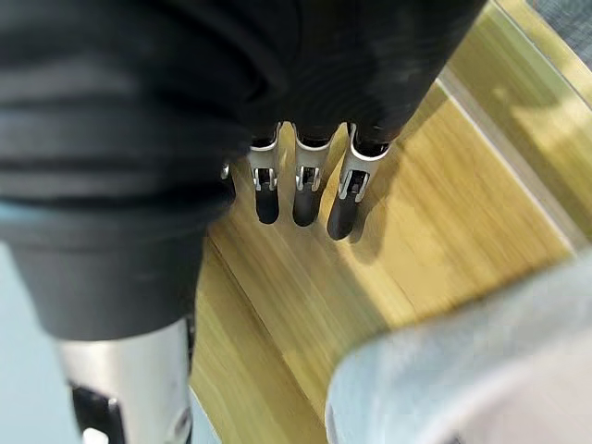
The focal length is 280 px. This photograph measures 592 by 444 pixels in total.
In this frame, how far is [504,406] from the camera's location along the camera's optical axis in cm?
8.1

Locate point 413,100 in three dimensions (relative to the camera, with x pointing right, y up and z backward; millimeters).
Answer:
(33, 34, -72)

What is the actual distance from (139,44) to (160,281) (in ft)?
0.121

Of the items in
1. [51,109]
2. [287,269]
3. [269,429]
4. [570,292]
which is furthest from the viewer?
[269,429]

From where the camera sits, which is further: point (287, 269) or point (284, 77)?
point (287, 269)

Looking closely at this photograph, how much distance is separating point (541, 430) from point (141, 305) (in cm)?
11.2

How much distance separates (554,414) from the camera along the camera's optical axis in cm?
7.7

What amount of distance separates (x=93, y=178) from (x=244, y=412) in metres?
0.231

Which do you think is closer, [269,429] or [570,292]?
[570,292]

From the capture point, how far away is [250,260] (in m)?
0.219

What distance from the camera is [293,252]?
0.585 ft

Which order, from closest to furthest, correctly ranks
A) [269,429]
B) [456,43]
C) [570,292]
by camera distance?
[456,43], [570,292], [269,429]

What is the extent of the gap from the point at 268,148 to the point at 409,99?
2.41 inches

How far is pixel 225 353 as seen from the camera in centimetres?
22.8

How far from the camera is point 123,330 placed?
0.166 feet

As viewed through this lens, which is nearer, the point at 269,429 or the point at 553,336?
the point at 553,336

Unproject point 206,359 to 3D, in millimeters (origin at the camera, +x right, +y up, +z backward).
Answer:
(-65, -104, -227)

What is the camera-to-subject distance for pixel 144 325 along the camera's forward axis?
52 millimetres

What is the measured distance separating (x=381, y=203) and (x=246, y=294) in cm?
15.7

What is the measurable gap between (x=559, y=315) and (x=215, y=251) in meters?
0.223

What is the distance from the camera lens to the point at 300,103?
0.065m

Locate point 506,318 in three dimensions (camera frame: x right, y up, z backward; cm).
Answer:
(7.2, -2.9, -9.2)

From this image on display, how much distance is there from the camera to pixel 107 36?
36 millimetres
